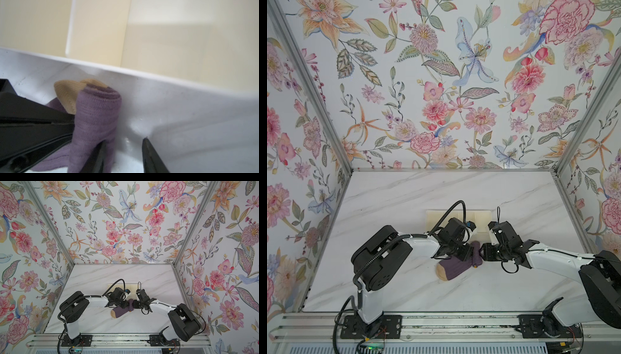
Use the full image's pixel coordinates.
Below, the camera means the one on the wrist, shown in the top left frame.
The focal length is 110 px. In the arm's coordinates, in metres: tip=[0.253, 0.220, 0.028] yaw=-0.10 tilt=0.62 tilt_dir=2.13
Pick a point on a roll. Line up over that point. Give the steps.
Roll: pixel (96, 112)
Spot straight below the gripper: (128, 137)
Error right in the image ≈ -0.014 m
Error up in the image ≈ 0.030 m
Image right, in the arm's axes = (cos(yaw), sin(yaw)) = (cos(-0.10), sin(-0.10)) = (0.995, -0.100)
Image up, in the arm's axes = (-sin(yaw), cos(yaw)) = (0.100, 0.995)
Move = error right × image right + error up × image up = -0.014 × (0.995, -0.100) + 0.030 × (0.100, 0.995) = (-0.011, 0.031) m
Target = tip + move = (0.253, 0.220) + (-0.011, 0.031) = (0.242, 0.251) m
Distance to move = √((-0.011)² + 0.031²) = 0.033 m
Already lined up (within 0.02 m)? 0.033 ≥ 0.02, so no
